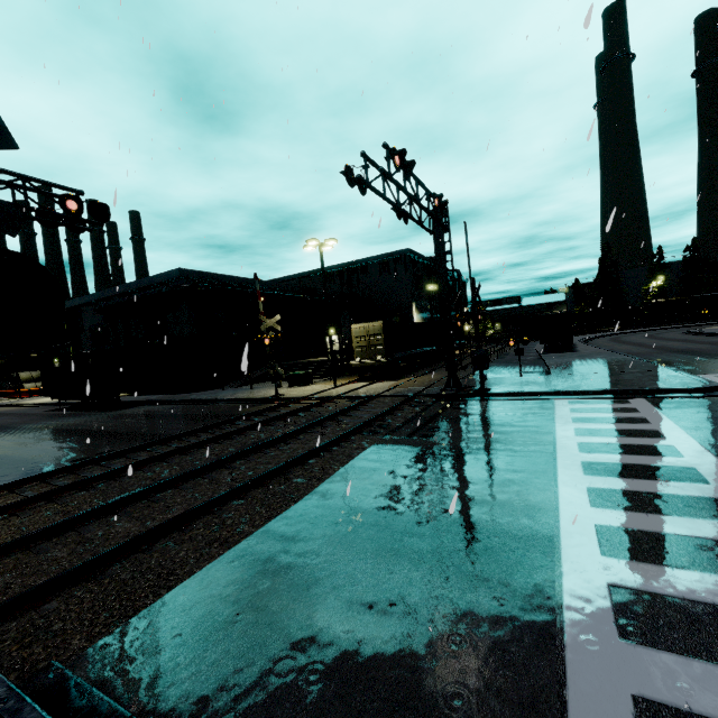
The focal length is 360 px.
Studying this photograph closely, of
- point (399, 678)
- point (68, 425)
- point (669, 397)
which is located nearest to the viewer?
point (399, 678)

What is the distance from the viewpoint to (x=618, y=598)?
12.8 feet

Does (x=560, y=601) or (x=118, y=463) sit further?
(x=118, y=463)

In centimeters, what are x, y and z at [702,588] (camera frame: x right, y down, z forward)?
(377, 251, 393)

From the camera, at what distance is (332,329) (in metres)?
41.1

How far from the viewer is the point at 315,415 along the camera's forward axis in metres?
16.0

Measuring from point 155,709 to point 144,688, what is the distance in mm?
323

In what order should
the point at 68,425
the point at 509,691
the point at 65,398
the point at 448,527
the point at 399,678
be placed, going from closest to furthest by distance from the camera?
1. the point at 509,691
2. the point at 399,678
3. the point at 448,527
4. the point at 68,425
5. the point at 65,398

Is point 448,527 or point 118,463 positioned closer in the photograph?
point 448,527

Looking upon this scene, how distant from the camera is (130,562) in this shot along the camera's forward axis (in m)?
5.32

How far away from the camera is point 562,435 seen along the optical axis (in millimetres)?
9688

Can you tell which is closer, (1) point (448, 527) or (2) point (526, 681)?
(2) point (526, 681)

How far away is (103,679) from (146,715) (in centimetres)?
78

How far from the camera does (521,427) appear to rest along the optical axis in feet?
35.6

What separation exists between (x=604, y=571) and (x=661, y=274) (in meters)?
93.7

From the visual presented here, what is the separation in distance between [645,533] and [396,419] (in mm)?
8859

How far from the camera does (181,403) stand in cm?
2558

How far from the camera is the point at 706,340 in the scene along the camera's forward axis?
108 ft

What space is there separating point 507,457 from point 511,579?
448cm

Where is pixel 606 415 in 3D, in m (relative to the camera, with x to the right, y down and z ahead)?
(7.74, 1.77, 11.23)

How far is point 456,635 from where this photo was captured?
365 centimetres

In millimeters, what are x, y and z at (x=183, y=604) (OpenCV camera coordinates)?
(-2222, 3102, 4543)

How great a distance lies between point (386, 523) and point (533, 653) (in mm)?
2909
